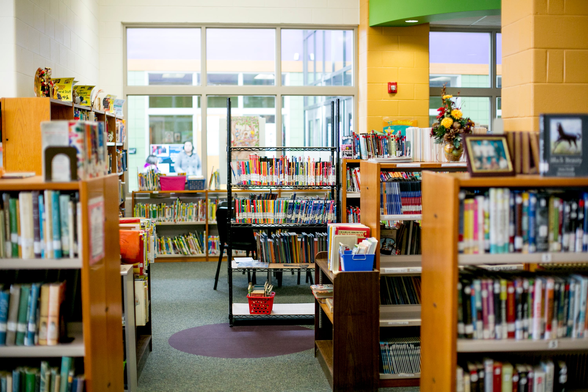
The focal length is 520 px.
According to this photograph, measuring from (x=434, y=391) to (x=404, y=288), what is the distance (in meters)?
1.28

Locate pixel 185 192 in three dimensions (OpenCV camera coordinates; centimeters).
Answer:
(-159, -5, 755)

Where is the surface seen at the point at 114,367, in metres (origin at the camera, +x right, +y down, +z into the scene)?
(-0.89, 0.86, 2.58)

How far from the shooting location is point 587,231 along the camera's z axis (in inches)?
87.8

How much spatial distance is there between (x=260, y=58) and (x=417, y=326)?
207 inches

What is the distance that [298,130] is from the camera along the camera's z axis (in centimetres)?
788

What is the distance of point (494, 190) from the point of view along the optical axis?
2.18 meters

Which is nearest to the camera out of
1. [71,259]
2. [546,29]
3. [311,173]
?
[71,259]

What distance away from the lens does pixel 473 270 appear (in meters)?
2.39

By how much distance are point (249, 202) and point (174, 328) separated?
129 centimetres

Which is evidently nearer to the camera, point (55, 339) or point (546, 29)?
point (55, 339)

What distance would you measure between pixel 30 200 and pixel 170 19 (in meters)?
5.95

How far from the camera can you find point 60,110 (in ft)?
15.4

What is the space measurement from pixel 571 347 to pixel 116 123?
5796mm

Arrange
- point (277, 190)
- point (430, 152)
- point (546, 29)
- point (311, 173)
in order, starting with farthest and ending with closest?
1. point (277, 190)
2. point (311, 173)
3. point (430, 152)
4. point (546, 29)

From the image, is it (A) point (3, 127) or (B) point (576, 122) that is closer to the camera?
(B) point (576, 122)

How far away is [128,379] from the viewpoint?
3137mm

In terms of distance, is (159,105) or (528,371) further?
(159,105)

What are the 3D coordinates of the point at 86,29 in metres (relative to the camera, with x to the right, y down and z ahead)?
(-2.71, -2.18, 6.75)

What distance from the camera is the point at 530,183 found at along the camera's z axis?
214cm

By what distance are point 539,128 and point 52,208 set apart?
2.04 m

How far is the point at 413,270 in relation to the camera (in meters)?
3.36

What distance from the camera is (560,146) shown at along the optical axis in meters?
2.19
